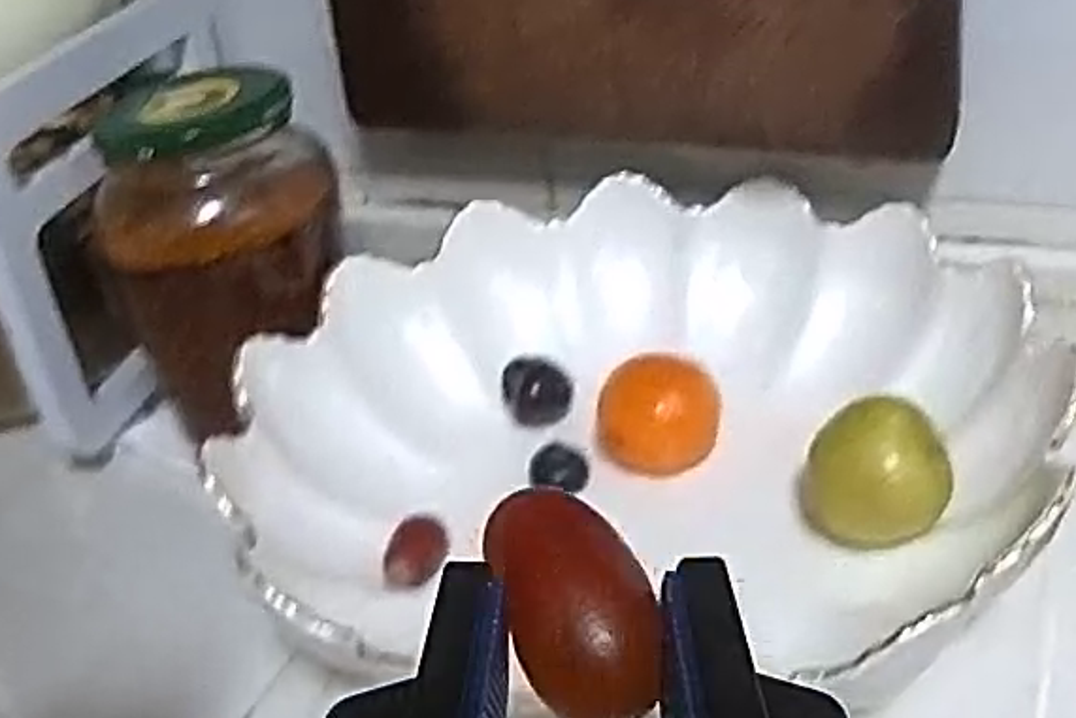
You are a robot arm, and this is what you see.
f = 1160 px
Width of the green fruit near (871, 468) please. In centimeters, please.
It measures about 4.7 cm.

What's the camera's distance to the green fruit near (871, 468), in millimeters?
Its depth is about 348 mm.

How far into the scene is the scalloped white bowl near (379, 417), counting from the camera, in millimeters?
Approximately 436 mm.

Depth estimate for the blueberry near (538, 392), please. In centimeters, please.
The blueberry near (538, 392) sits about 44.2 cm away.

